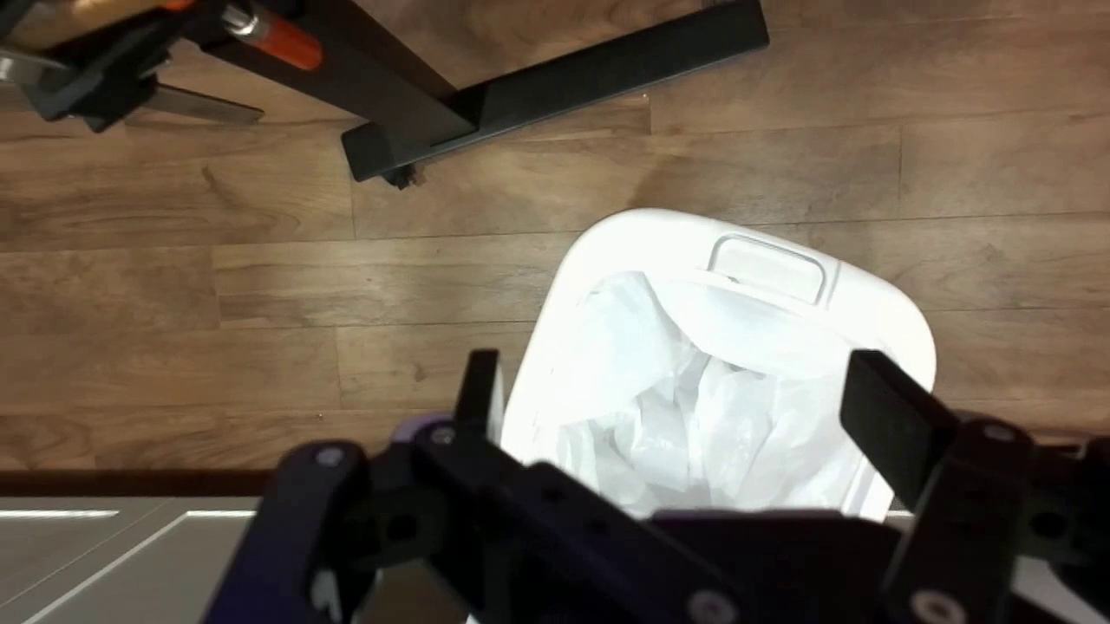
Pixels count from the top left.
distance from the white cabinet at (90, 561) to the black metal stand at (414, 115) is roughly 74 cm
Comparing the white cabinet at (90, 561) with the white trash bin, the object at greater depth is the white cabinet.
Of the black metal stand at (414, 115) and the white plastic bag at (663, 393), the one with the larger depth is the black metal stand.
